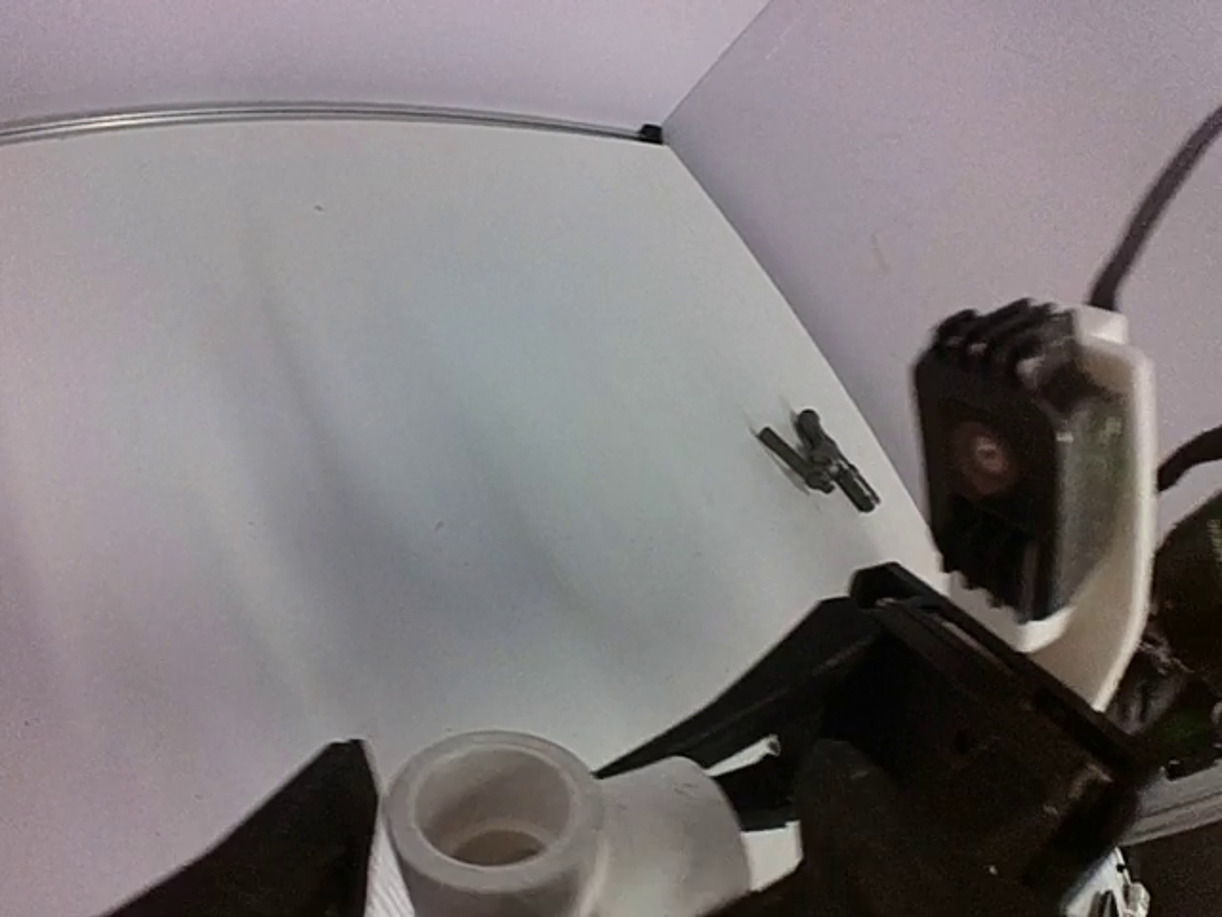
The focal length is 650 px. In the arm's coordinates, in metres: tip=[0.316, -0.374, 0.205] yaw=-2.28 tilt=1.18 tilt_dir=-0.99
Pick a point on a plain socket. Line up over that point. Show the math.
Plain socket: pixel (499, 818)
Where the gripper would land: (596, 775)
Offset right in the picture ≈ -0.008 m
Offset up in the picture ≈ -0.007 m
Picture right, in the arm's axes = (cos(yaw), sin(yaw)) = (cos(-2.28), sin(-2.28)) = (-0.651, -0.759)
Picture up, in the arm's axes = (-sin(yaw), cos(yaw)) = (0.759, -0.651)
Move = offset right × picture right + offset up × picture up = -0.008 × (-0.651, -0.759) + (-0.007) × (0.759, -0.651) = (0.000, 0.011) m
Target = tip + move = (0.316, -0.374) + (0.000, 0.011) = (0.316, -0.363) m
Distance to move = √(0.000² + 0.011²) = 0.011 m
Lined up to begin with (within 0.02 m)? 0.011 < 0.02, so yes
